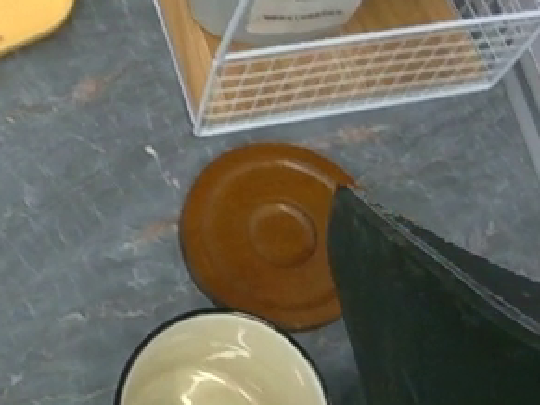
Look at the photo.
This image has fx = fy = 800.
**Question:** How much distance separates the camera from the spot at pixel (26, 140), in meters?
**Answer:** 0.452

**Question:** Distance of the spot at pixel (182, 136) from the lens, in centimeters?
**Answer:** 47.7

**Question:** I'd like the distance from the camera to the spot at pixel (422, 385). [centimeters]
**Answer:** 11.5

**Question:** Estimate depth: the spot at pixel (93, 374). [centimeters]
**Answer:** 40.8

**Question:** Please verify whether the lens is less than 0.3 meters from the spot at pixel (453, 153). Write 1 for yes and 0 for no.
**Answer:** 0

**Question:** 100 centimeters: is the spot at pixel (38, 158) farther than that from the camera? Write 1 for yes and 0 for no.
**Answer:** 0

